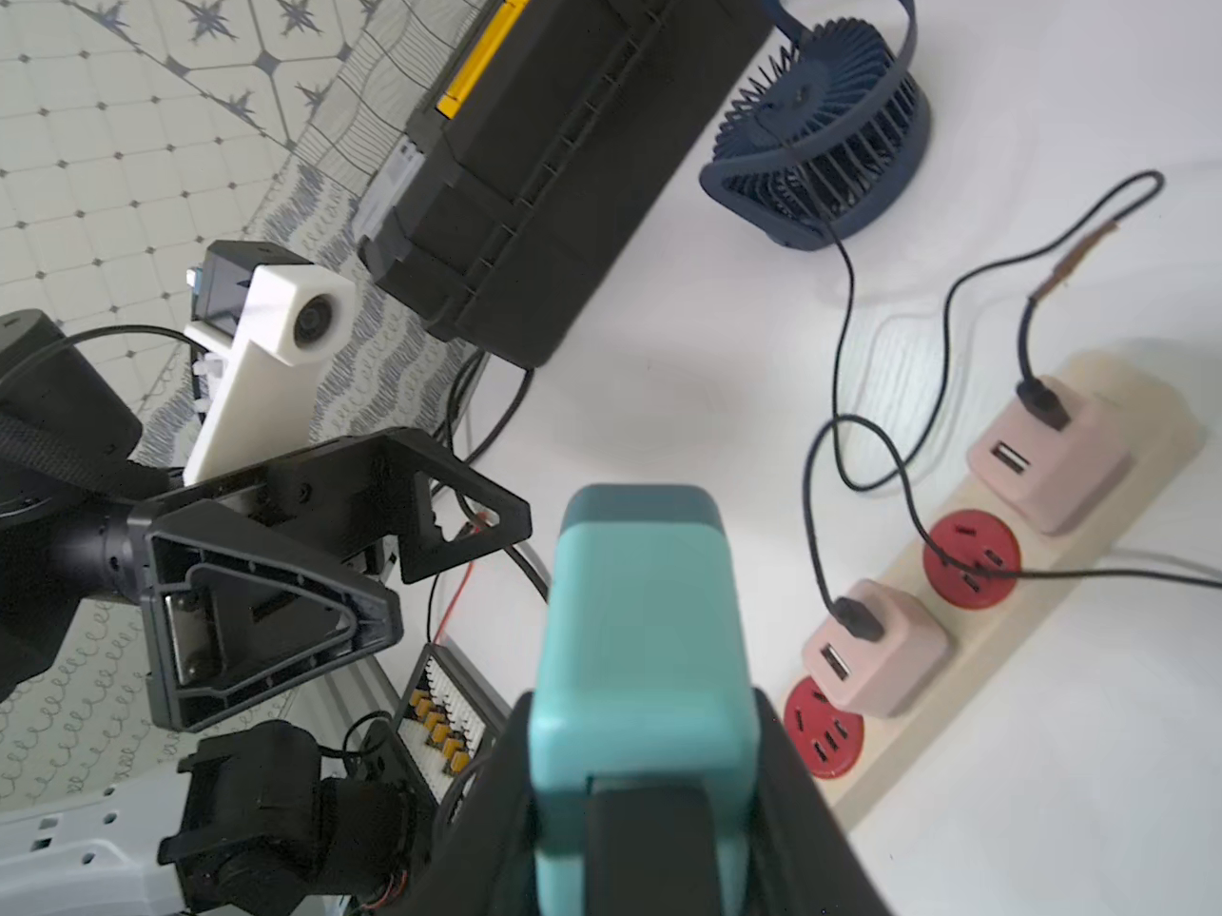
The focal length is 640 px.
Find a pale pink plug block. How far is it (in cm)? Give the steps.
Position in the image: (868, 673)
Opposite edges: (831, 702), (918, 600)
Span in the image = √((918 - 831)² + (702 - 600)²) = 134 px
Actual span ≈ 5.2 cm
Depth = focal length × actual span / span in the image = 640 × 5.2 / 134 = 24.8 cm
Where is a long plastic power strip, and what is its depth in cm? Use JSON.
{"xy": [1154, 416], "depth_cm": 25.0}
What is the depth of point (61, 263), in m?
0.571
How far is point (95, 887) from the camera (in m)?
0.361
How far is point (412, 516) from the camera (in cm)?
29.1
